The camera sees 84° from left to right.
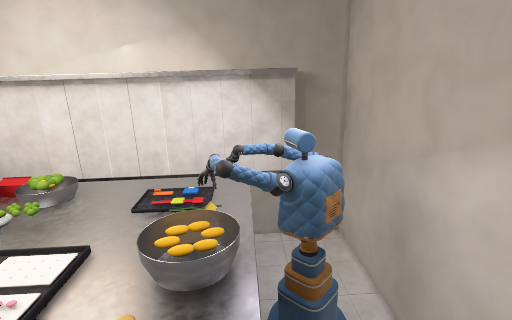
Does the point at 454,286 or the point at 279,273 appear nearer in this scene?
the point at 454,286

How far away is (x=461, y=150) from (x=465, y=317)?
0.87 meters

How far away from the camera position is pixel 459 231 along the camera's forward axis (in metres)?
1.50

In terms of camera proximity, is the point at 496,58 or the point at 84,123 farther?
the point at 84,123

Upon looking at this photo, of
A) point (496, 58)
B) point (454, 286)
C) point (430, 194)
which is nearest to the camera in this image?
point (496, 58)

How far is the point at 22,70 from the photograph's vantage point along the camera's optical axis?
2.82 m

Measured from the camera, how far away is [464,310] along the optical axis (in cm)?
148.5

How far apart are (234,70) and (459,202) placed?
2047 millimetres

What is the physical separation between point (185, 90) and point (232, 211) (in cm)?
135.8

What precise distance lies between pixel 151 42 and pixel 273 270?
8.340 feet

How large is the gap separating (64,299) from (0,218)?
116.2 cm

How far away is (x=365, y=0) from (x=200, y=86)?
5.503 feet

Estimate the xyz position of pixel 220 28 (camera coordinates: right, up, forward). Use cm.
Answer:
(-35.0, 129.5, 280.4)

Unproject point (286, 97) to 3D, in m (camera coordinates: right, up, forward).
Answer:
(0.309, 0.633, 2.881)

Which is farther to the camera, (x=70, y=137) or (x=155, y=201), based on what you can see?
(x=70, y=137)

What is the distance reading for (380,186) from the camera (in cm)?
235.3

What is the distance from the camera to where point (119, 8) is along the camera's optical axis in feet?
8.90

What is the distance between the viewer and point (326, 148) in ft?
10.48

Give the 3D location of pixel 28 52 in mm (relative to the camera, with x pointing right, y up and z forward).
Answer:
(-2219, 1049, 2777)

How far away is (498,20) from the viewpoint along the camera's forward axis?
1222mm

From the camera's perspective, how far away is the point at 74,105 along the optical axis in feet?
9.18

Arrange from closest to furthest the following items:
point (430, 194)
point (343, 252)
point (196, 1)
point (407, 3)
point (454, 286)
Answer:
1. point (454, 286)
2. point (430, 194)
3. point (407, 3)
4. point (196, 1)
5. point (343, 252)

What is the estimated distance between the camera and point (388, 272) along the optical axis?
227.9 cm
